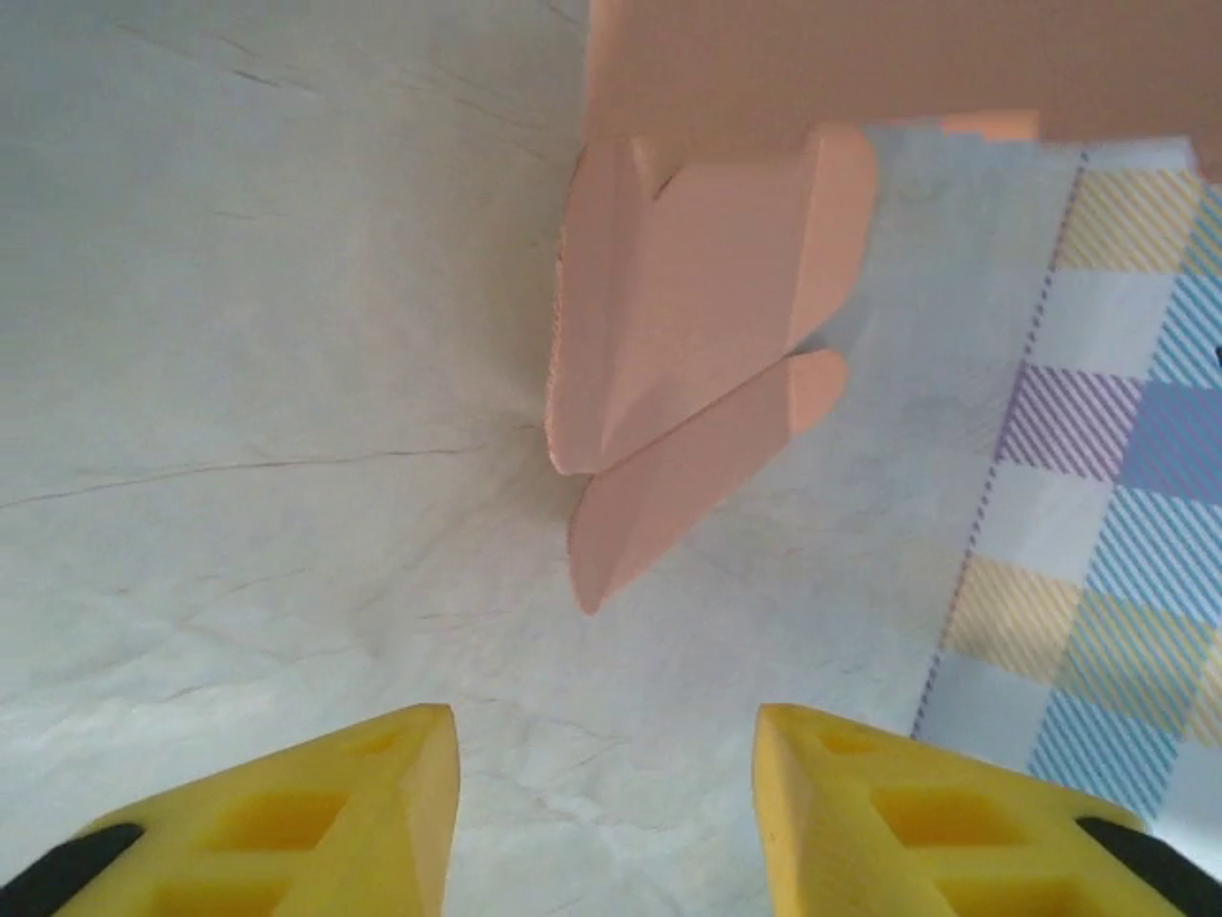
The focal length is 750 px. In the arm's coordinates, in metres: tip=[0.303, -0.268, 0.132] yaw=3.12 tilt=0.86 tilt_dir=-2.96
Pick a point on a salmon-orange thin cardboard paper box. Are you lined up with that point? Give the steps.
Salmon-orange thin cardboard paper box: at (655, 333)
Spot straight below the gripper: (217, 523)
Offset right in the image ≈ 0.145 m
Offset up in the image ≈ 0.026 m
Image right, in the arm's axes = (cos(yaw), sin(yaw)) = (cos(3.12), sin(3.12)) = (-1.000, 0.022)
Image up, in the arm's axes = (-sin(yaw), cos(yaw)) = (-0.022, -1.000)
Move = offset right × image right + offset up × image up = 0.145 × (-1.000, 0.022) + 0.026 × (-0.022, -1.000) = (-0.146, -0.023) m
Goal = tip + move = (0.303, -0.268) + (-0.146, -0.023) = (0.157, -0.291) m
Length of the move = √((-0.146)² + (-0.023)²) = 0.148 m
Lined up (within 0.02 m)? 0.148 ≥ 0.02, so no
